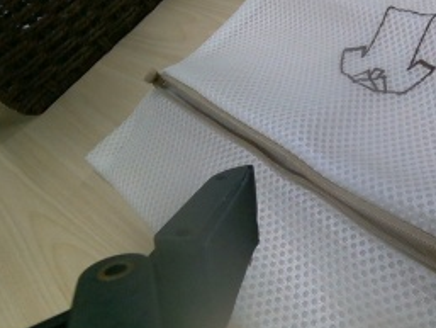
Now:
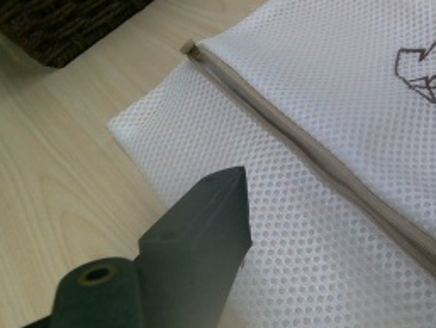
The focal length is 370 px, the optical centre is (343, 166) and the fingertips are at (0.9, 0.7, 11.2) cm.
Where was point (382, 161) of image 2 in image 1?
[332, 149]
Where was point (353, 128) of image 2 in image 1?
[303, 123]
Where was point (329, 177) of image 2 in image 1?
[290, 172]
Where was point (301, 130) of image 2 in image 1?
[256, 132]
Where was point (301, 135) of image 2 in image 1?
[257, 137]
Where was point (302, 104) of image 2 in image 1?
[256, 110]
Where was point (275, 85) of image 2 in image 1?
[232, 97]
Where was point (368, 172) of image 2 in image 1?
[323, 162]
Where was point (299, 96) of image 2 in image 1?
[253, 103]
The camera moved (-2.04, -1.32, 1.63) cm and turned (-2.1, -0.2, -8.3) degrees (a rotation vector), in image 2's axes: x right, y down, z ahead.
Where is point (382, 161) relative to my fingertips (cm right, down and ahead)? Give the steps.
Match in image 1: (332, 149)
Lens distortion: small
With the camera's turn undone = (332, 149) rotated by (2.1, 0.2, 8.3) degrees = (337, 134)
Shift in x = 337 − 382 = -45 px
Pixels from centre = 337 − 343 = -6 px
Depth = (focal length × move right − pixels from centre × move ahead) ÷ shift = (370 × (-2.04) − (-6) × 1.63) ÷ (-45) = (-754.8 − (-9.78)) ÷ (-45) = -745.02 ÷ (-45) = 16.6 cm
Right of the camera = (x − centre x) × depth ÷ focal length = (382 − 343) × 16.6 ÷ 370 = 1.7 cm
Down from the camera = (y − centre y) × depth ÷ focal length = (161 − 166) × 16.6 ÷ 370 = -0.2 cm
Offset = (right, down, depth) − fingertips = (1.7, -0.2, 16.6) − (0.9, 0.7, 11.2) = (0.8, -0.9, 5.4) cm
Would the fingertips close on that exact spot? no
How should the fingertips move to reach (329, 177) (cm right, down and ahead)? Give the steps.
Match in image 1: (290, 172)
Lens distortion: small
With the camera's turn undone = (290, 172) rotated by (2.1, 0.2, 8.3) degrees = (292, 151)
Shift in x = 292 − 329 = -37 px
Pixels from centre = 292 − 343 = -51 px
Depth = (focal length × move right − pixels from centre × move ahead) ÷ shift = (370 × (-2.04) − (-51) × 1.63) ÷ (-37) = (-754.8 − (-83.13)) ÷ (-37) = -671.67 ÷ (-37) = 18.2 cm
Right of the camera = (x − centre x) × depth ÷ focal length = (329 − 343) × 18.2 ÷ 370 = -0.7 cm
Down from the camera = (y − centre y) × depth ÷ focal length = (177 − 166) × 18.2 ÷ 370 = 0.5 cm
Offset = (right, down, depth) − fingertips = (-0.7, 0.5, 18.2) − (0.9, 0.7, 11.2) = (-1.6, -0.2, 7.0) cm
Would the fingertips close on that exact spot? no
